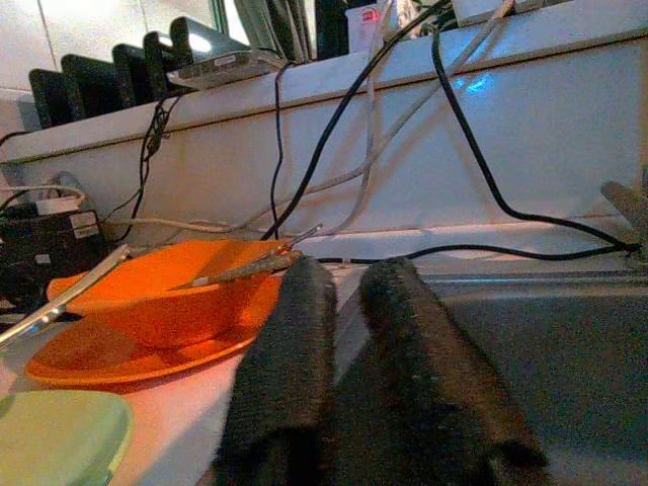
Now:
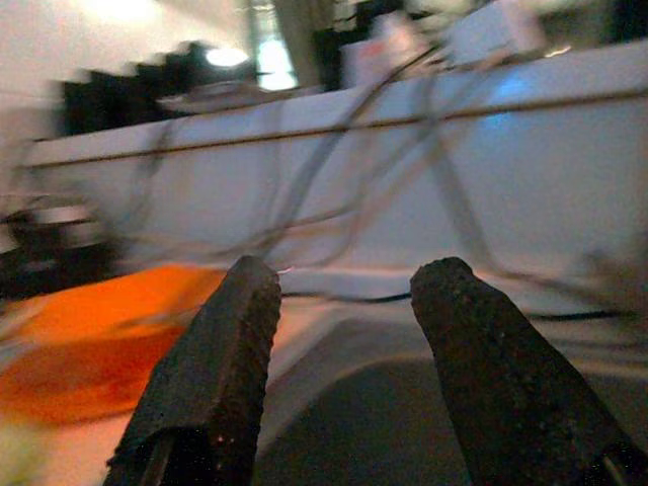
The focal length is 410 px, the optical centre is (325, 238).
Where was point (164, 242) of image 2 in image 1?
[165, 226]
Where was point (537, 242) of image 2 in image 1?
[547, 187]
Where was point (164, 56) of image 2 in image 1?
[143, 37]
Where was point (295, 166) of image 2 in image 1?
[302, 135]
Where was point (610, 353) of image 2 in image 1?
[626, 281]
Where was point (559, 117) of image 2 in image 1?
[562, 65]
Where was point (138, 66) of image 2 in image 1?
[116, 49]
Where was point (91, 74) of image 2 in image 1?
[63, 60]
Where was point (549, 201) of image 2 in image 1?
[556, 147]
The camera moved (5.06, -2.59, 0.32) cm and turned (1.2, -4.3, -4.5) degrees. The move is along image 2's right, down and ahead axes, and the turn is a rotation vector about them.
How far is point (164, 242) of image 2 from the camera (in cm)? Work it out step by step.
Match in image 1: (165, 226)
Lens distortion: small
With the camera's turn undone = (165, 226) rotated by (-1.2, 4.3, 4.5) degrees = (201, 224)
Parallax in x = 201 - 164 = 37 px
Pixels from centre = 201 - 325 = -124 px
Depth = (focal length × move right - pixels from centre × move ahead) / parallax = (410 × 5.06 - (-124) × 0.32) / 37 = (2074.6 - (-39.68)) / 37 = 2114.28 / 37 = 57.1 cm
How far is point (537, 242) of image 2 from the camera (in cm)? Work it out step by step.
Match in image 1: (547, 187)
Lens distortion: small
With the camera's turn undone = (547, 187) rotated by (-1.2, 4.3, 4.5) degrees = (591, 213)
Parallax in x = 591 - 537 = 54 px
Pixels from centre = 591 - 325 = 266 px
Depth = (focal length × move right - pixels from centre × move ahead) / parallax = (410 × 5.06 - 266 × 0.32) / 54 = (2074.6 - 85.12) / 54 = 1989.48 / 54 = 36.8 cm
